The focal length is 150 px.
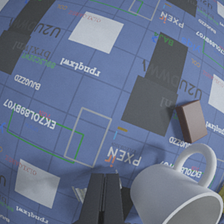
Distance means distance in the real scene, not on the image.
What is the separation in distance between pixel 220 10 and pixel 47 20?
331mm

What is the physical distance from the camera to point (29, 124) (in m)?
0.151

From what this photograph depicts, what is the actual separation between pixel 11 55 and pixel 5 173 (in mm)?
153

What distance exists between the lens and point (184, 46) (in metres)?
0.176

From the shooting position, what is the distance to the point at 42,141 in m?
0.152

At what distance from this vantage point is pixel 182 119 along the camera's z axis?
0.524 feet

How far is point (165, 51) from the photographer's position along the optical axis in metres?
0.172

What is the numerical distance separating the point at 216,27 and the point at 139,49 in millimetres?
176

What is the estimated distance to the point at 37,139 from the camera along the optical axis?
5.95 inches

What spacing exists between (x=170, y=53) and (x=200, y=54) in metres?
0.057

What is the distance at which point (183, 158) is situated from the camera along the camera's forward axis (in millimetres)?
140

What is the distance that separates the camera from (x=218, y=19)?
0.190 m

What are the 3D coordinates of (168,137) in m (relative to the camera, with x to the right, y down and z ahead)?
(0.069, 0.031, 0.167)

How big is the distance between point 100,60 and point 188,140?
14.2 centimetres

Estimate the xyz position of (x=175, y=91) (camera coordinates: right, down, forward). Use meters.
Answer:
(0.080, -0.026, 0.170)

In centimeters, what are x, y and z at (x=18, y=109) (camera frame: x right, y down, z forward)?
(-11.2, -0.4, 15.0)

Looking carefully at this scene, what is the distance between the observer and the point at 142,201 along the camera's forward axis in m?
0.117
